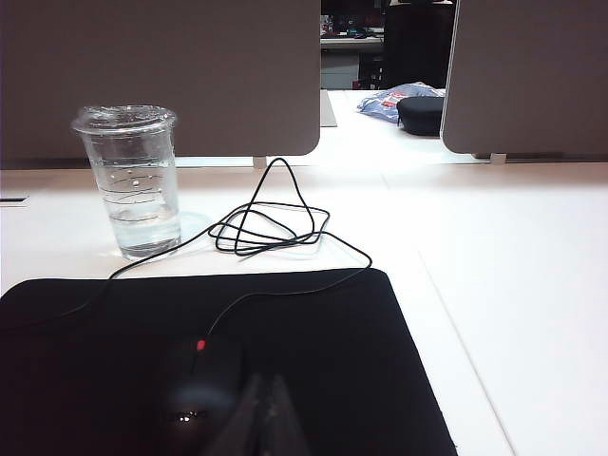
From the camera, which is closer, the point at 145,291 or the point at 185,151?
the point at 145,291

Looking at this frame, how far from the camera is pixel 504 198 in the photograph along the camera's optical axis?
60.8 cm

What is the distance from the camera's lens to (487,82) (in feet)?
2.220

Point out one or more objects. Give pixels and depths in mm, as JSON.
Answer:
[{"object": "coffee cup", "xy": [129, 181], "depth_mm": 418}, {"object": "black mouse", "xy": [195, 385], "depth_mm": 262}, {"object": "mouse mat", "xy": [313, 328], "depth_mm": 355}]

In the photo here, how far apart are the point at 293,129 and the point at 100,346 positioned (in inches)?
18.28

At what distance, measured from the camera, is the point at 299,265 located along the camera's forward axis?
45.2 centimetres

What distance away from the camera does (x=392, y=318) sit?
0.366 metres

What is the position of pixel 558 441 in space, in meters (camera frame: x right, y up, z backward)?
(0.152, -0.131, -0.265)

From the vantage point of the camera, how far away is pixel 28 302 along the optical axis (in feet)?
1.279

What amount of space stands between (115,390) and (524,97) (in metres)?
0.693

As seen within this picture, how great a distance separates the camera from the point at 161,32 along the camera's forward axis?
0.630 metres

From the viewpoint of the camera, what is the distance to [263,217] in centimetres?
55.9

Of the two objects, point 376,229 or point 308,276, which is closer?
point 308,276

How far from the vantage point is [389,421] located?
0.275m

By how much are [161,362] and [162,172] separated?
20.7 cm

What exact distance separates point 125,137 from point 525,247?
430 mm

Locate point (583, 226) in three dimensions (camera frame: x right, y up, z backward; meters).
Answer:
(0.334, 0.000, -0.529)

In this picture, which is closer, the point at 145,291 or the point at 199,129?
the point at 145,291
